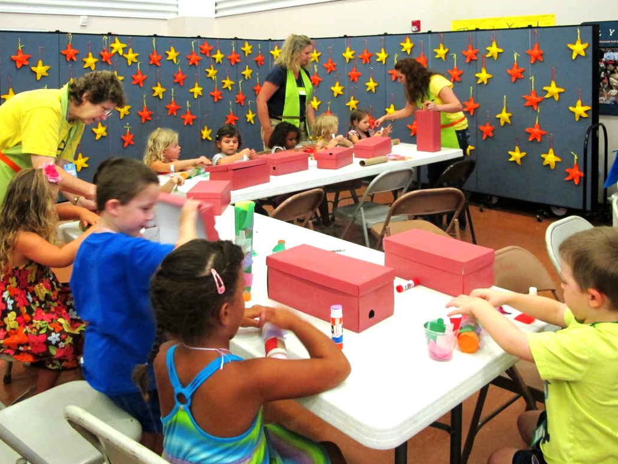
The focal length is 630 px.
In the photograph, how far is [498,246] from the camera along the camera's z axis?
15.8 feet

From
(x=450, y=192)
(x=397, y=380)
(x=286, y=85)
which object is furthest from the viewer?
(x=286, y=85)

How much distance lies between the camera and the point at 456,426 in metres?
1.77

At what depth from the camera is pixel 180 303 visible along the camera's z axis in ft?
4.49

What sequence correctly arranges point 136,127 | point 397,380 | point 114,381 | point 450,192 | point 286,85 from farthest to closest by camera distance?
1. point 136,127
2. point 286,85
3. point 450,192
4. point 114,381
5. point 397,380

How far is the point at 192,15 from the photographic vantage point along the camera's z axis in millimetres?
8701

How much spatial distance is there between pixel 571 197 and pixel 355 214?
7.59ft

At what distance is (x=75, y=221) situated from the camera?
3025mm

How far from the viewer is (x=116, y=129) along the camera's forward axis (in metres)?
6.28

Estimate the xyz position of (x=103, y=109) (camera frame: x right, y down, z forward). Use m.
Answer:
(-0.95, -0.57, 2.91)

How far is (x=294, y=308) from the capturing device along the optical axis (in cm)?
190

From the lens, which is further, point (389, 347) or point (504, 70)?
point (504, 70)

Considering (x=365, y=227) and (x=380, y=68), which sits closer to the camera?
(x=365, y=227)

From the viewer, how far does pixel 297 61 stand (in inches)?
198

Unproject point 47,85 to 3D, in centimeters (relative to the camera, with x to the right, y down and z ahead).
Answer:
(-243, -136, 588)

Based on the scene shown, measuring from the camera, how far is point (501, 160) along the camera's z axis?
5777 mm

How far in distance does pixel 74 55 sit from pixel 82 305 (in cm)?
473

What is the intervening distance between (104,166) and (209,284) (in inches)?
44.1

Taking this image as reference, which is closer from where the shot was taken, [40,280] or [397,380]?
[397,380]

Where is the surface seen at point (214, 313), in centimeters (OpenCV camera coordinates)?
(-21, 18, 139)

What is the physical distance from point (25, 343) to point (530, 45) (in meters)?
4.62

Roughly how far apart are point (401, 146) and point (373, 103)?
1704mm

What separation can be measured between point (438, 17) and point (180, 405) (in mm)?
5748
